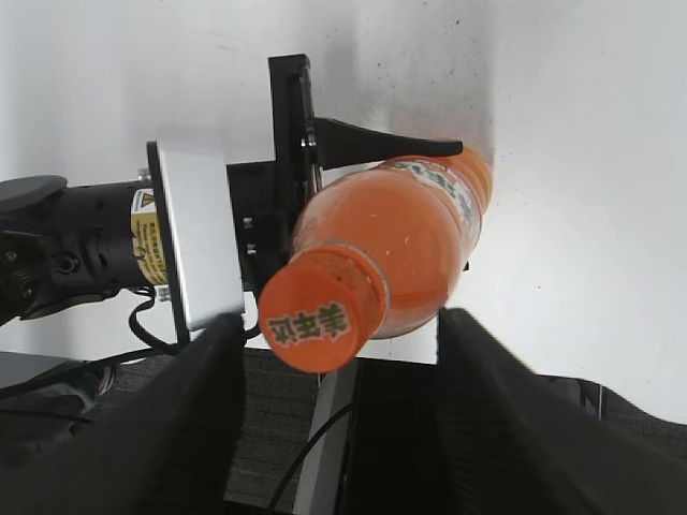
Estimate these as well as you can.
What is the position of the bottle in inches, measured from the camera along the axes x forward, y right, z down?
(6.3, 0.5, 0.0)
